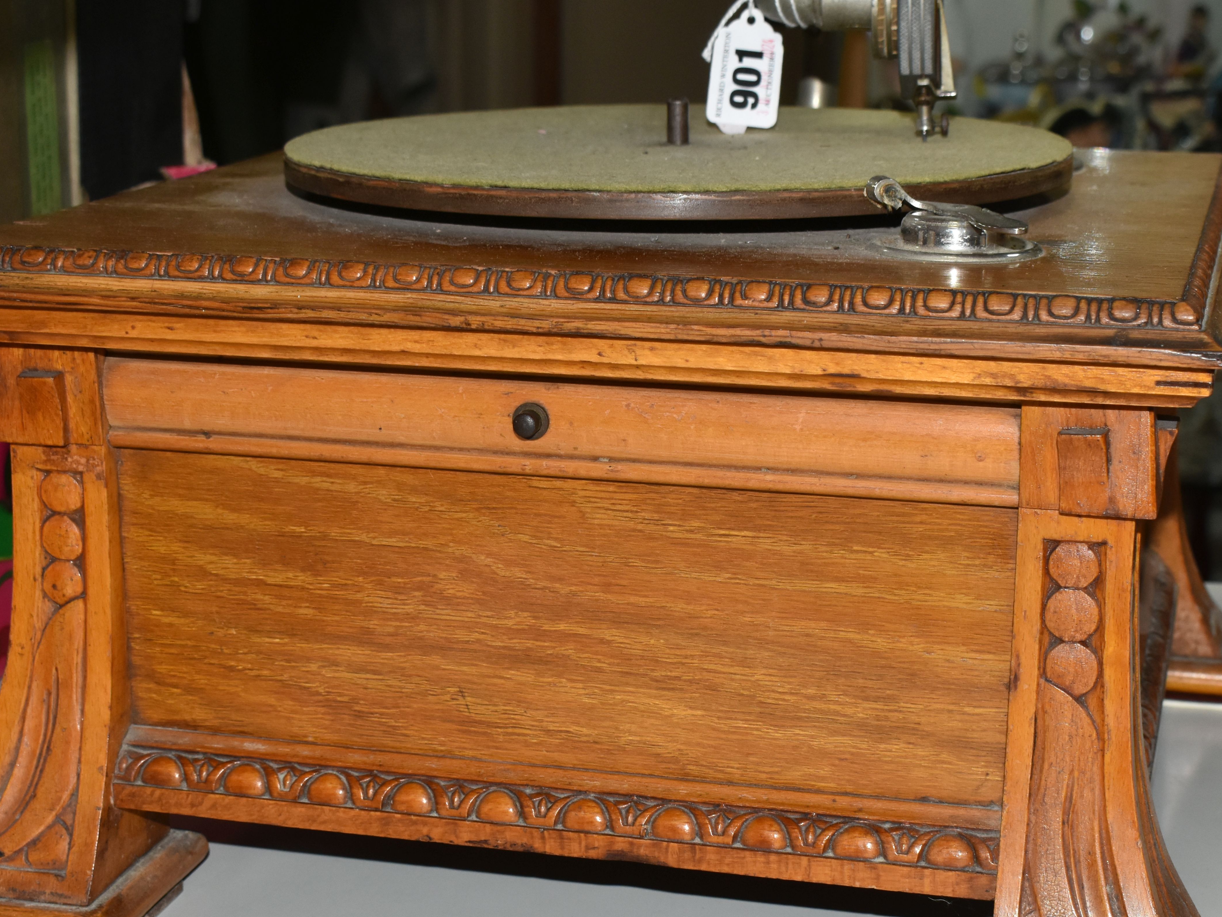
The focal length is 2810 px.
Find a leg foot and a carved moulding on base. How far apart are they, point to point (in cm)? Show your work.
Leg foot: at (44, 916), depth ~ 84.5 cm
Carved moulding on base: at (567, 810), depth ~ 82.9 cm
Offset across the image ~ 16.1 cm
Depth offset = 84.5 - 82.9 = 1.6 cm
Straight-line distance = sqrt(offset across the image**2 + depth offset**2) = sqrt(16.1**2 + 1.6**2) = 16.2 cm
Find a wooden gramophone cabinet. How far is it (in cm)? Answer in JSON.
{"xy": [605, 570], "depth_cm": 81.4}
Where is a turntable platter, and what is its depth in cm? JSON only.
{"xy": [666, 174], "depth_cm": 83.2}
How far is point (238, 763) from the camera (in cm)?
85.1
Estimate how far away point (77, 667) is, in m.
0.845
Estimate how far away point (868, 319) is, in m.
0.751
